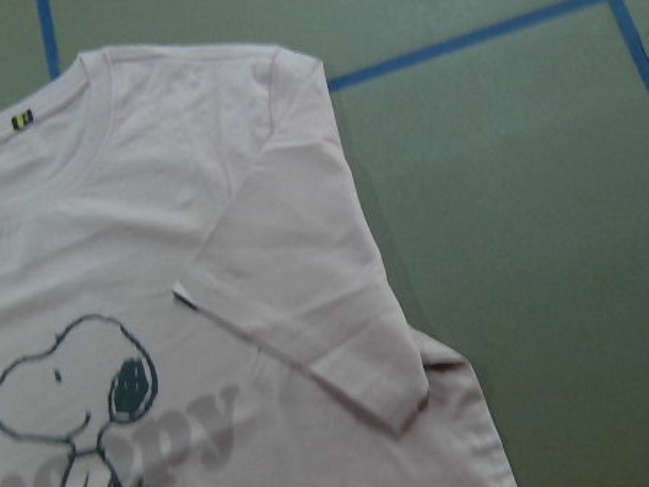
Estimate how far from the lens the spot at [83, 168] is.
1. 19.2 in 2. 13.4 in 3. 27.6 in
1
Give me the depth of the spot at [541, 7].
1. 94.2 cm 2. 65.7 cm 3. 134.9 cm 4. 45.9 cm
4
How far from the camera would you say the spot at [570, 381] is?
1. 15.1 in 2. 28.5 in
1
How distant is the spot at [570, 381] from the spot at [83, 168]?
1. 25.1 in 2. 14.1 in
2
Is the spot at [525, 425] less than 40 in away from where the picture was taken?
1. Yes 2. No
1
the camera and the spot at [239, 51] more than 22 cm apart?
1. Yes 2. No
1
